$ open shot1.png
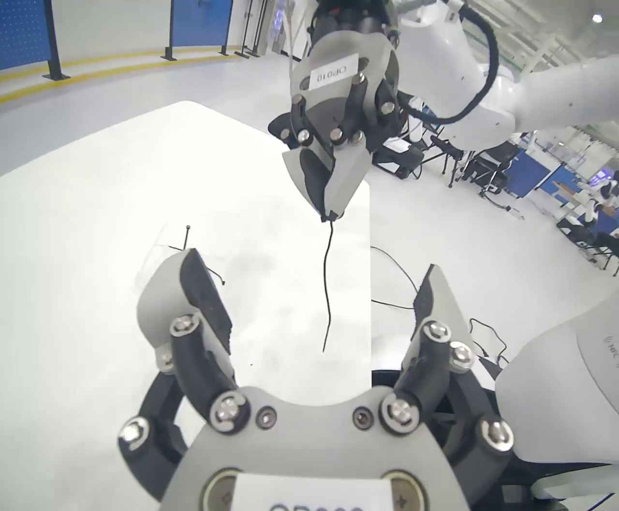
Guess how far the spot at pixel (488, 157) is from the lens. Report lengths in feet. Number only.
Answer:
9.9
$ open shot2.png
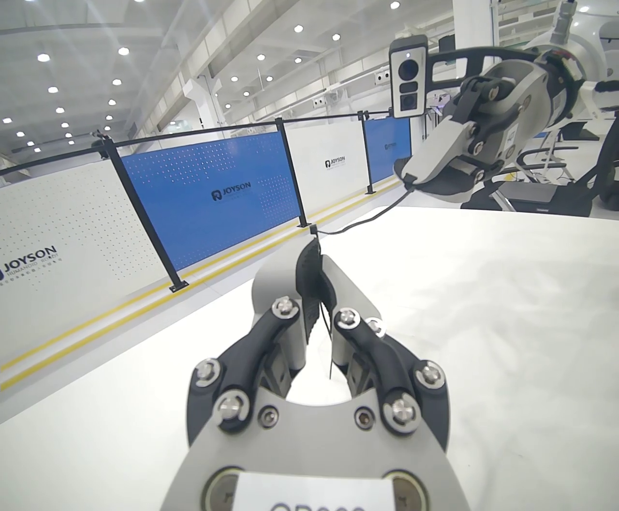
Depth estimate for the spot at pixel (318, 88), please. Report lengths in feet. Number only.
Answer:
16.2
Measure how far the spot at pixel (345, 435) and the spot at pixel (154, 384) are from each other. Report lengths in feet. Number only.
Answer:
1.1
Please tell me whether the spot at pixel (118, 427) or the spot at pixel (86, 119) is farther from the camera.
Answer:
spot at pixel (86, 119)
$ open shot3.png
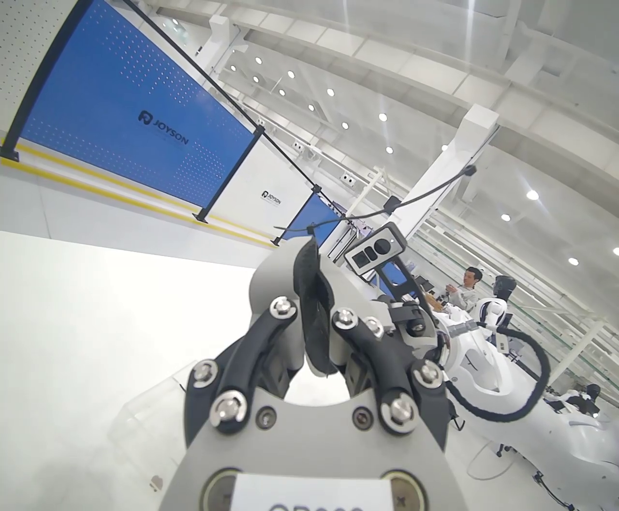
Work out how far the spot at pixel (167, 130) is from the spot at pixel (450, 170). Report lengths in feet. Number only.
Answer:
12.9
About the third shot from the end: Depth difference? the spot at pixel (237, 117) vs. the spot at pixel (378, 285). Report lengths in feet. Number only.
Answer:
2.6
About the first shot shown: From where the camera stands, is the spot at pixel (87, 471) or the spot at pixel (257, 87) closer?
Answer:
spot at pixel (87, 471)
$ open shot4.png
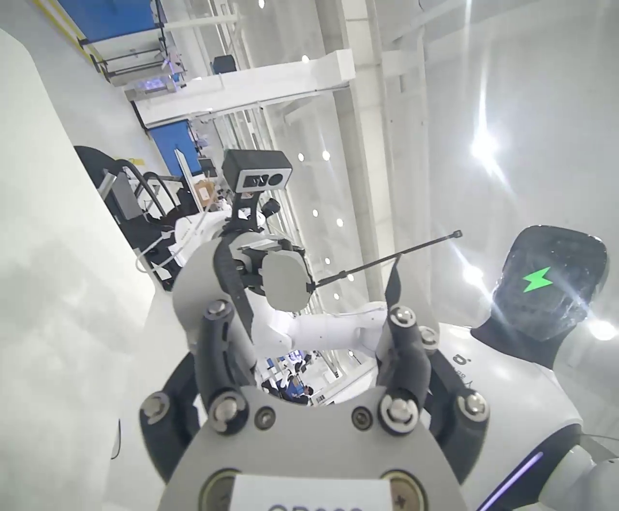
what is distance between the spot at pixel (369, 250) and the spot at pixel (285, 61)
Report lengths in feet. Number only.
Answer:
13.6
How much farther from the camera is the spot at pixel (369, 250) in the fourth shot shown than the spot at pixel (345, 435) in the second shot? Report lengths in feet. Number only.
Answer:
16.7
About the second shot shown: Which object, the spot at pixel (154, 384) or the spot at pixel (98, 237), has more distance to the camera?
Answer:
spot at pixel (98, 237)
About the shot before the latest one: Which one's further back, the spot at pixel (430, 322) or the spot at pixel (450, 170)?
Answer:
spot at pixel (450, 170)
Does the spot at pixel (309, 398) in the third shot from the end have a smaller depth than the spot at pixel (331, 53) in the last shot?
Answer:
Yes.
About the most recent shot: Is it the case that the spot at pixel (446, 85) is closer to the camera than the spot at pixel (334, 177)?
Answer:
Yes.
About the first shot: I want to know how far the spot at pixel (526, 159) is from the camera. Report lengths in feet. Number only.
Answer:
10.4
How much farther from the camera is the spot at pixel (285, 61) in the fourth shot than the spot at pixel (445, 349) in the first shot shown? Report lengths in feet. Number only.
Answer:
13.9
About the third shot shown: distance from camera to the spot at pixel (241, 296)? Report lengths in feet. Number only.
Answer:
1.7
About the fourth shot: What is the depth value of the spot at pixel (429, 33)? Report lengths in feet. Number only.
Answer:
9.2
